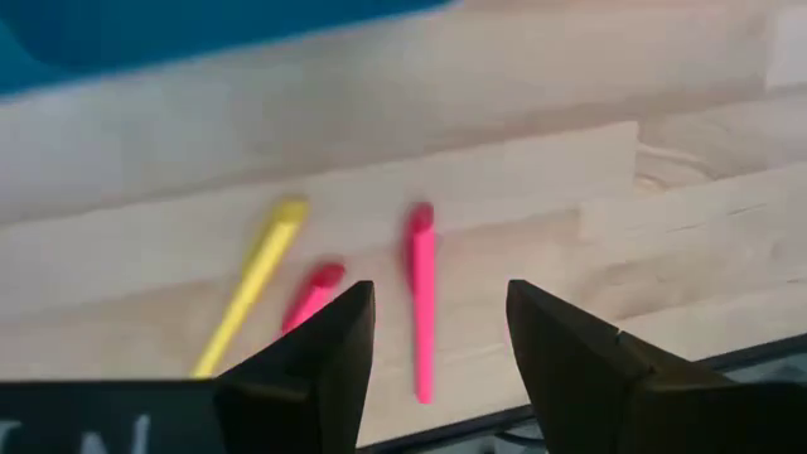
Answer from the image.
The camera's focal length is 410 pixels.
- After turning the image 90 degrees clockwise, is the yellow marker at column 290, row 213 above or below the pink marker at column 421, row 221?
a: below
b: above
- b
- If the photo were rotated 180 degrees, which side of the yellow marker at column 290, row 213 would the pink marker at column 421, row 221 be on, left or right?
a: right
b: left
- b
